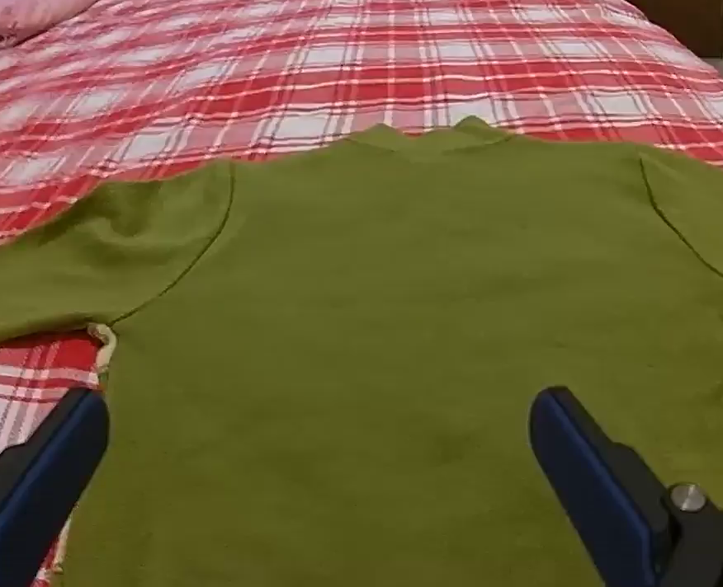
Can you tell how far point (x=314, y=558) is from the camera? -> Roughly 8 in.
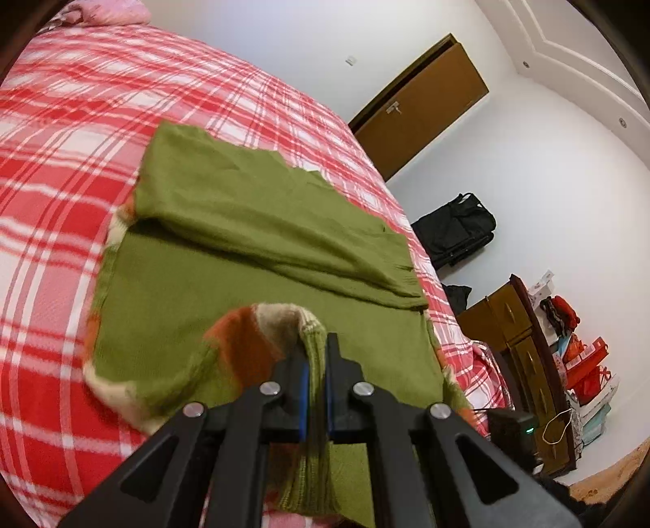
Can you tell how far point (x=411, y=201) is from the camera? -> Roughly 97 in.
